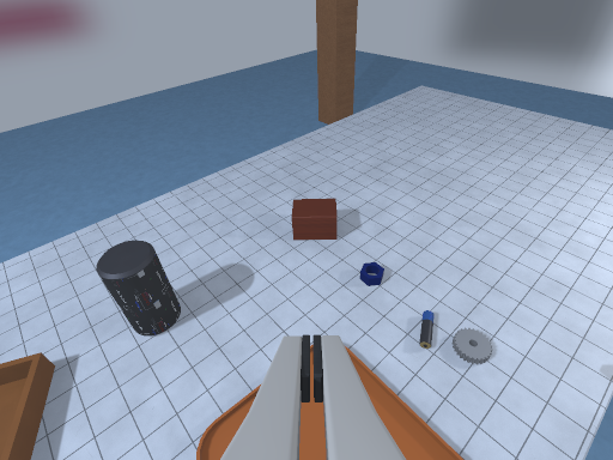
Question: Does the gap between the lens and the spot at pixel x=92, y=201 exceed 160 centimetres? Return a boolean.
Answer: true

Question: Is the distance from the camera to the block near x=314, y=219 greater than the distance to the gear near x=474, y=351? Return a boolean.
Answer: true

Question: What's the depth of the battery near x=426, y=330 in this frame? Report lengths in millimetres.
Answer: 430

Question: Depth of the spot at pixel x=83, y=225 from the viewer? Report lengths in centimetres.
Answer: 216.2

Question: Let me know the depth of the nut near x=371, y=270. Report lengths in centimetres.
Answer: 52.5

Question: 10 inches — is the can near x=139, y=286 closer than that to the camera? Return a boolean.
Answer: false

